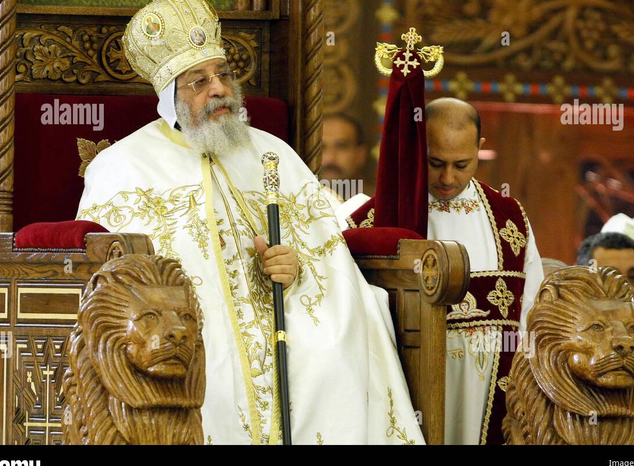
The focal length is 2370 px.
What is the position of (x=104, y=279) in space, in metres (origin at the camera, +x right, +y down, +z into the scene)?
(-0.55, 0.12, 6.18)

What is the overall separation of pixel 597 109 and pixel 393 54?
33.5ft

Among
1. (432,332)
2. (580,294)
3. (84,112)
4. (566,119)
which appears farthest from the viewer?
(566,119)

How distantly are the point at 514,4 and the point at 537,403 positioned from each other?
498 inches

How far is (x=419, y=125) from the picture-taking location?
9.48m

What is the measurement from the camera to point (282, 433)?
8177 mm

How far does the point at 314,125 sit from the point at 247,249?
1.31 meters

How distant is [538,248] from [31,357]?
12.2 m

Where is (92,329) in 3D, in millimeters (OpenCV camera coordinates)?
(-582, 251, 6154)

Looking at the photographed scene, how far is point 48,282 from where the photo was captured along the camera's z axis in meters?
7.79

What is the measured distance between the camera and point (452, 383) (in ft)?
31.2

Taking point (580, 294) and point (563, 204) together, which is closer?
point (580, 294)

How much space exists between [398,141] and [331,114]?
334 inches

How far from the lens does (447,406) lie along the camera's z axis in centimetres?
948

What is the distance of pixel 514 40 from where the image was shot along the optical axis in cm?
1914

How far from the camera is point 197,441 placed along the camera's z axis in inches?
249

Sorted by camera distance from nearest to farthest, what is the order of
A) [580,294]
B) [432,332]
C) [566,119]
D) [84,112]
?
[580,294], [432,332], [84,112], [566,119]

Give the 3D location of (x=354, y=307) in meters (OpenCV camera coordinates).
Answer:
(0.13, 0.27, 8.54)

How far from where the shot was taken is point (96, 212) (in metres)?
8.73

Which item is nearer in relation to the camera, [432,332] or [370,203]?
[432,332]

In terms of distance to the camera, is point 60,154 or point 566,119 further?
point 566,119

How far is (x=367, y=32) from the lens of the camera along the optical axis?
1819 cm
